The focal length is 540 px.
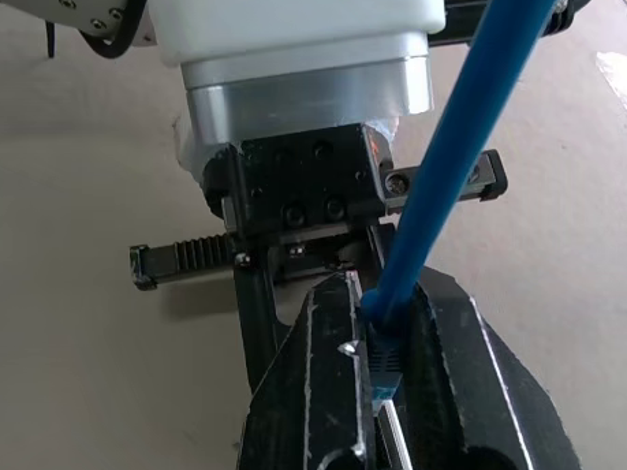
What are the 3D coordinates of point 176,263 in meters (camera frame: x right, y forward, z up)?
(-0.040, 0.160, -0.008)

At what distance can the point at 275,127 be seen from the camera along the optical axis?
4.14 inches

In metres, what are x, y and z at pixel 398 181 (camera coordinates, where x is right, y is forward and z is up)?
(0.023, 0.144, 0.014)

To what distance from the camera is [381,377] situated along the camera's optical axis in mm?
89

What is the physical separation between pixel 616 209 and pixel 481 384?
0.167 m

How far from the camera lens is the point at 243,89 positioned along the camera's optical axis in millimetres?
99

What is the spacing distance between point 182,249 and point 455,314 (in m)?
0.105

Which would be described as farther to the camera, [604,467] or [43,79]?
[43,79]

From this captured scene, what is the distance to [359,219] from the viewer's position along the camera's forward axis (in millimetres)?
135

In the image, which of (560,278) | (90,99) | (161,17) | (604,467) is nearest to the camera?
(161,17)

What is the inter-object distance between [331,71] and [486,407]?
0.063 metres

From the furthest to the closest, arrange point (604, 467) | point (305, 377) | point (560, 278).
point (560, 278), point (604, 467), point (305, 377)

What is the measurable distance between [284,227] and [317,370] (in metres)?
0.069

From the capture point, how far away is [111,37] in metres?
0.199

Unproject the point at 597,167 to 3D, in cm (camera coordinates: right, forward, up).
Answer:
(11.4, 21.2, 2.7)

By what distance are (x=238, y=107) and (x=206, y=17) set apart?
0.058ft

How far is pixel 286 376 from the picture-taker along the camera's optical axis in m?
0.068

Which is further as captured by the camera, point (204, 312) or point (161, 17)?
point (204, 312)

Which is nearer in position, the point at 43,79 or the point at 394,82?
the point at 394,82

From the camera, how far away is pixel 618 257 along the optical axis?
0.188m

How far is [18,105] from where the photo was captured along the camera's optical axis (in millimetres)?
227

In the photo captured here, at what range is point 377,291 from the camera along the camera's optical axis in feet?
0.259

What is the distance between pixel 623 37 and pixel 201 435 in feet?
0.863
